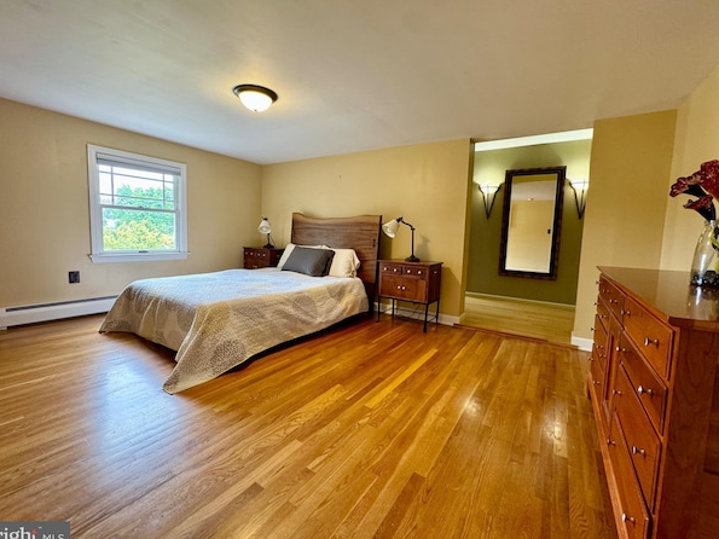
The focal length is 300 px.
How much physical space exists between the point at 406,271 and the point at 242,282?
71.4 inches

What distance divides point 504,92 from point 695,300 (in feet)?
6.88

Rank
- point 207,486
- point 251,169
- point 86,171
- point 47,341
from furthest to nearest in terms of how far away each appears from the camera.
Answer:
point 251,169 → point 86,171 → point 47,341 → point 207,486

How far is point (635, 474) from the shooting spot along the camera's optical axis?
0.94 metres

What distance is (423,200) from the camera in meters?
3.81

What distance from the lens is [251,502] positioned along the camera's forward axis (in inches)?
48.3

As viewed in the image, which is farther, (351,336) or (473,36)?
(351,336)

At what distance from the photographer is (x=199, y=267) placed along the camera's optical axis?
4649 millimetres

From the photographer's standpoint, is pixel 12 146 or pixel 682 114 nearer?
pixel 682 114

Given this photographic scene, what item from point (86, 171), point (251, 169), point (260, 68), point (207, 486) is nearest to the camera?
point (207, 486)

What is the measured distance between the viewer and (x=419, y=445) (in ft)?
5.22

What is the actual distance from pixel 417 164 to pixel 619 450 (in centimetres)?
336

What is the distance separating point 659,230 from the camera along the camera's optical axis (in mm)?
2640

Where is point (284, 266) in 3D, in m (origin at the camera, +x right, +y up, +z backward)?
(-1.02, 0.05, -4.09)

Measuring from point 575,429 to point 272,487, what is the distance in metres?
1.66

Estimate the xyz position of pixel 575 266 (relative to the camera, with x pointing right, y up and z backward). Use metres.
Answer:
(3.21, 0.05, -4.41)

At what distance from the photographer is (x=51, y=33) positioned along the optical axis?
186 centimetres

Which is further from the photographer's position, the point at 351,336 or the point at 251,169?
the point at 251,169

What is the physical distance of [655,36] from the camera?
5.41ft

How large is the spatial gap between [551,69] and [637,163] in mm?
1441

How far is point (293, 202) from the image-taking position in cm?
498

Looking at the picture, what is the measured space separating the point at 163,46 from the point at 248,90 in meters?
0.61

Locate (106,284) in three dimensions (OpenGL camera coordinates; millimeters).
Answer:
(-3095, -177, -3723)
